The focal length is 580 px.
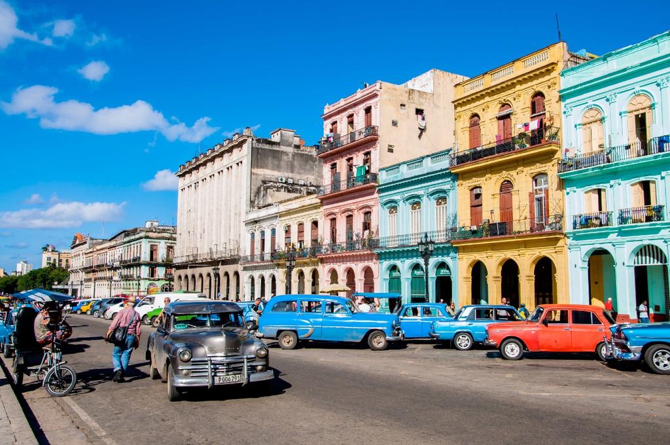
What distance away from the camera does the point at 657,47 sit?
78.1ft

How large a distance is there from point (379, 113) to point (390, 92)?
69.0 inches

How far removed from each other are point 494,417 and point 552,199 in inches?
796

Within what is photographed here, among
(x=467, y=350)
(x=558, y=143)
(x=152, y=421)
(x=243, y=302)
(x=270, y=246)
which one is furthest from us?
(x=270, y=246)

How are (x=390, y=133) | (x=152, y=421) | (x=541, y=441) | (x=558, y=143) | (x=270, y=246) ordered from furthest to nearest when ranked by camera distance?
1. (x=270, y=246)
2. (x=390, y=133)
3. (x=558, y=143)
4. (x=152, y=421)
5. (x=541, y=441)

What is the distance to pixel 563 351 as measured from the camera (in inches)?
640

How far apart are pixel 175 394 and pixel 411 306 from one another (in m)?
13.1

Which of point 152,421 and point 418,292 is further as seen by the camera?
point 418,292

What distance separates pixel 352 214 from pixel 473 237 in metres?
11.3

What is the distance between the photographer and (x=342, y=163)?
41344mm

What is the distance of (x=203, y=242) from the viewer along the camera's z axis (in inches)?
2453

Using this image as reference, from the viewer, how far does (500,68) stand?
30062mm

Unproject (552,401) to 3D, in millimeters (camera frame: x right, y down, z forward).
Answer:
(3714, 3055, 9984)

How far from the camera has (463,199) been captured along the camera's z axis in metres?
31.3

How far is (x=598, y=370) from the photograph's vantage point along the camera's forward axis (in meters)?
14.4

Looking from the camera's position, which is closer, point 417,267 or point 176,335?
point 176,335

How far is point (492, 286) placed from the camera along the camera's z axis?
2942 centimetres

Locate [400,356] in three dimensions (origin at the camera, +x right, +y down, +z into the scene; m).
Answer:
(1.95, 4.04, 17.56)

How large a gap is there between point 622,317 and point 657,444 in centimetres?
1809

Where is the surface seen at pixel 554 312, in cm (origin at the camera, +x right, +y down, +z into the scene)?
(615, 252, 1639)

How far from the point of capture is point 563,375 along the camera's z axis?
13453 mm

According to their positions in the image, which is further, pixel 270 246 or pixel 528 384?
pixel 270 246

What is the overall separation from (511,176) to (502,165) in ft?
2.67
